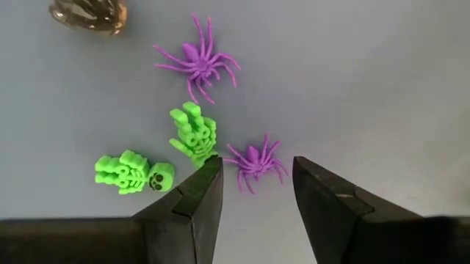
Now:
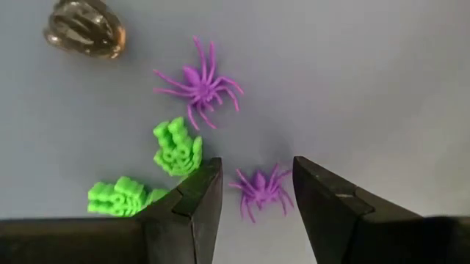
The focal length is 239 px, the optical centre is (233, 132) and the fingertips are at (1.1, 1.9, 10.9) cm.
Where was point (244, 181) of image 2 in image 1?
[238, 155]
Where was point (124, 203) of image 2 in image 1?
[129, 174]
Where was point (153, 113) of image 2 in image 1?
[155, 88]
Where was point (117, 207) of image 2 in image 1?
[123, 178]
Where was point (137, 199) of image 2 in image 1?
[141, 171]
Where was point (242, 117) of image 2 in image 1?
[239, 94]
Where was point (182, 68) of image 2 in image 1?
[181, 45]
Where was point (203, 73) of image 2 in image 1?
[202, 50]
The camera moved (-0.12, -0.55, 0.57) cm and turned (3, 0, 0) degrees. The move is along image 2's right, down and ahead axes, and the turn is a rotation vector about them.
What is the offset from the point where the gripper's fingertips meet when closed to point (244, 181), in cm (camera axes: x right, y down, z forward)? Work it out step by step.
Same point in image 1: (238, 155)
Lens distortion: small
With the camera's turn undone = (238, 155) rotated by (-3, 0, 0) degrees = (238, 168)
Parallax in y = 168 - 181 = -13 px
Pixels from centre = 168 - 132 = 36 px
Depth = (focal length * move down - pixels from centre * move ahead) / parallax = (239 * (-0.55) - 36 * 0.57) / (-13) = (-131.45 - 20.52) / (-13) = -151.97 / (-13) = 11.7 cm
Right of the camera = (x - centre x) * depth / focal length = (244 - 233) * 11.7 / 239 = 0.5 cm
Down from the camera = (y - centre y) * depth / focal length = (181 - 132) * 11.7 / 239 = 2.4 cm
From the fingertips = (right, down, depth) - fingertips = (0.5, 2.4, 11.7) - (1.1, 1.9, 10.9) = (-0.6, 0.5, 0.8) cm
Is that point where the fingertips would close? maybe
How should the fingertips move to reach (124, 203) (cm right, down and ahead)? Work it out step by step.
Same point in image 1: (129, 174)
Lens distortion: small
With the camera's turn undone = (129, 174) rotated by (-3, 0, 0) degrees = (128, 187)
Parallax in y = 187 - 203 = -16 px
Pixels from centre = 187 - 132 = 55 px
Depth = (focal length * move down - pixels from centre * move ahead) / parallax = (239 * (-0.55) - 55 * 0.57) / (-16) = (-131.45 - 31.35) / (-16) = -162.8 / (-16) = 10.2 cm
Right of the camera = (x - centre x) * depth / focal length = (124 - 233) * 10.2 / 239 = -4.7 cm
Down from the camera = (y - centre y) * depth / focal length = (203 - 132) * 10.2 / 239 = 3.0 cm
From the fingertips = (right, down, depth) - fingertips = (-4.7, 3.0, 10.2) - (1.1, 1.9, 10.9) = (-5.8, 1.1, -0.7) cm
Is that point where the fingertips would close? no
